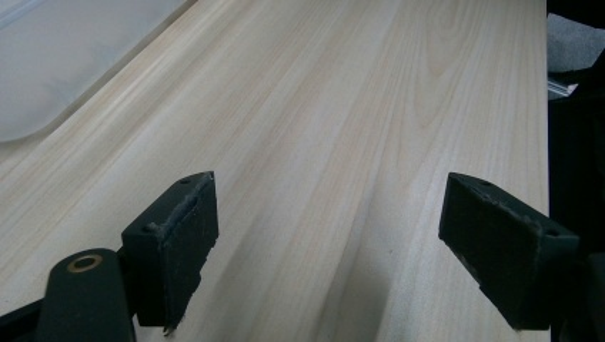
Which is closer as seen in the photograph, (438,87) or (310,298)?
(310,298)

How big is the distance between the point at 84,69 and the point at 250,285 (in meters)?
0.117

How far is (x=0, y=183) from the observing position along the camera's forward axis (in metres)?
0.122

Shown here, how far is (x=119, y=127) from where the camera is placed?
0.141 meters

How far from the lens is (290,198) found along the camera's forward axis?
0.441 ft

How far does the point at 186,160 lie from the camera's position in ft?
0.451

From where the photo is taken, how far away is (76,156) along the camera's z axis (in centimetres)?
13.2

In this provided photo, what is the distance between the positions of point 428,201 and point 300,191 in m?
0.059

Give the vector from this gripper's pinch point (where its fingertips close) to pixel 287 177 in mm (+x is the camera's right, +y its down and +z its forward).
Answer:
(-16, -5, 26)

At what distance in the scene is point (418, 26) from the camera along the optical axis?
0.680 feet

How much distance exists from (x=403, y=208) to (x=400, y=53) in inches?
4.15

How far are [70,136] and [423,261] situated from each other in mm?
162

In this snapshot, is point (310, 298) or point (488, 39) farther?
point (488, 39)

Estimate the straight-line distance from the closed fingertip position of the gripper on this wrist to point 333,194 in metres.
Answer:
0.025

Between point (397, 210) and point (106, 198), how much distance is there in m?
0.123

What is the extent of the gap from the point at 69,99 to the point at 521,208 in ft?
0.553

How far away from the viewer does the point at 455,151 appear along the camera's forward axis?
0.159 meters

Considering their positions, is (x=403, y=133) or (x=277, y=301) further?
(x=403, y=133)

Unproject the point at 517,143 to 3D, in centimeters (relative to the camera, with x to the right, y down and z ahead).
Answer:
(11.7, -1.5, 16.7)

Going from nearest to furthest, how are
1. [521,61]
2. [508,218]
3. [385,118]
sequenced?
1. [508,218]
2. [385,118]
3. [521,61]

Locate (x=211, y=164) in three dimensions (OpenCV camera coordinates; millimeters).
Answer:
(-40, -3, 138)

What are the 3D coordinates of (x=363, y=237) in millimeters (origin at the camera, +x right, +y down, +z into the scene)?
(25, 28, 130)

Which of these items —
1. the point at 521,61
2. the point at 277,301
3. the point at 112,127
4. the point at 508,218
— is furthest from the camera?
the point at 521,61

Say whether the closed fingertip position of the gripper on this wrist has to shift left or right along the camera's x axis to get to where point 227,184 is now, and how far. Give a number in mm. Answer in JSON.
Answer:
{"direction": "left", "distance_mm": 42}

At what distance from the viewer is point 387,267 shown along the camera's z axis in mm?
125

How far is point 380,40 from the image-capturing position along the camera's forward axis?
0.194 metres

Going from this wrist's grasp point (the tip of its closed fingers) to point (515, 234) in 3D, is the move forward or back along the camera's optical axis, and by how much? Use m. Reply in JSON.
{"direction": "back", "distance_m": 0.053}
